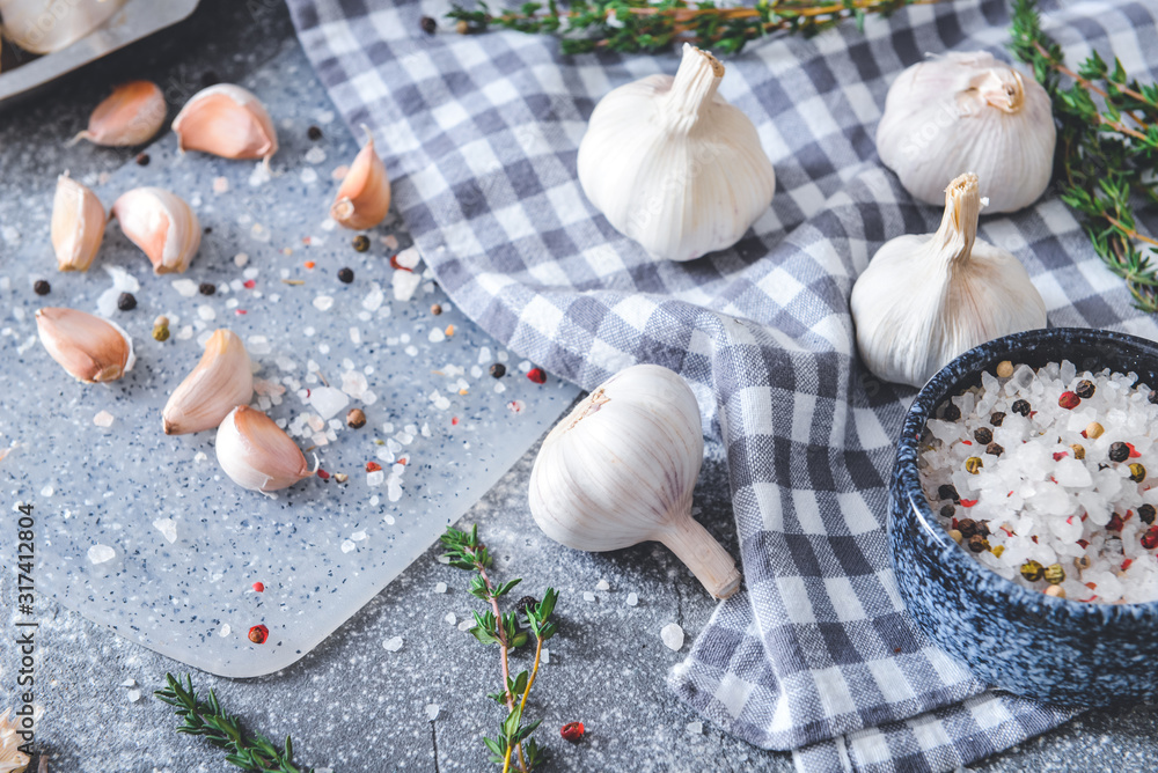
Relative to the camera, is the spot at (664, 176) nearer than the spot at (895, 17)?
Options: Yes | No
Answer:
Yes
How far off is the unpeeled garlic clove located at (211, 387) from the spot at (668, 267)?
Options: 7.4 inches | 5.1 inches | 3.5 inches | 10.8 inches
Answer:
5.1 inches
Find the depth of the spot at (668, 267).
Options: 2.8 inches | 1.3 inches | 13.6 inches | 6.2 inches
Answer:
13.6 inches
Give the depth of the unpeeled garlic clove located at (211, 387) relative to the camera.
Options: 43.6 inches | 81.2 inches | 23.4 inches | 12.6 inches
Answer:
12.6 inches
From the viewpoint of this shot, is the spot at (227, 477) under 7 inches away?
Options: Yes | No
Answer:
No
